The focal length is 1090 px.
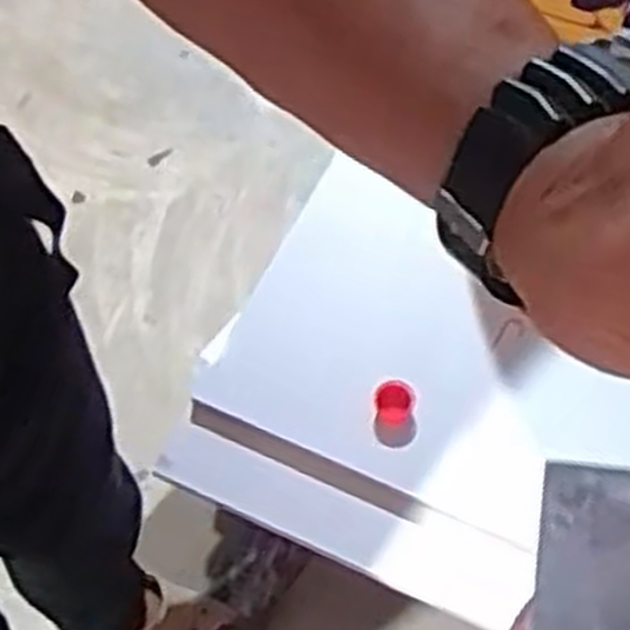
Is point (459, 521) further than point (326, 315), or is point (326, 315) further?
point (326, 315)

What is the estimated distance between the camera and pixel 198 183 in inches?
64.15

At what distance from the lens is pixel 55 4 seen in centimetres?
177.0

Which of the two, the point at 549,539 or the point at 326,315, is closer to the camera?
the point at 549,539

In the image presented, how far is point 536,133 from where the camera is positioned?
0.783 ft

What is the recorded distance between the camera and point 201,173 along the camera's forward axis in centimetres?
163.5

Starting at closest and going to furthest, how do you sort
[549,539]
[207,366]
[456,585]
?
[549,539] → [456,585] → [207,366]

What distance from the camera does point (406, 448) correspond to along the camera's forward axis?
1.18m

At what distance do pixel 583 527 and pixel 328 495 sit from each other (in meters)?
0.94

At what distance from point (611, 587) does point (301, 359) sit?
1006 mm

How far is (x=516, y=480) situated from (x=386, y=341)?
0.22 metres

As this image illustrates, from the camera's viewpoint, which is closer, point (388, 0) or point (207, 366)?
point (388, 0)

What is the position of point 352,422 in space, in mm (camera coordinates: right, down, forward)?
(42, 119, 1206)

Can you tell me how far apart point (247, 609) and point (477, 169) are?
1121 millimetres

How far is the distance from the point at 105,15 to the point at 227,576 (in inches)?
36.50

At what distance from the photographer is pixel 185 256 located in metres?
1.58

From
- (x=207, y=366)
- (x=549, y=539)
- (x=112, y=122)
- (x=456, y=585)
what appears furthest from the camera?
(x=112, y=122)

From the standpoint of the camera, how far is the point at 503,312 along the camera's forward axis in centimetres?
125.1

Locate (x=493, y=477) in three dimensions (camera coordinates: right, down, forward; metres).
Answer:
(0.193, 0.175, 1.156)

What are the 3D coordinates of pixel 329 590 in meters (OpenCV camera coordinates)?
(0.018, 0.334, 1.307)

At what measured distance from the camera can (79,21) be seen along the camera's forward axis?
1743 millimetres

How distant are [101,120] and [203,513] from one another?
25.56 inches

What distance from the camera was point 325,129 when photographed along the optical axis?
0.32m
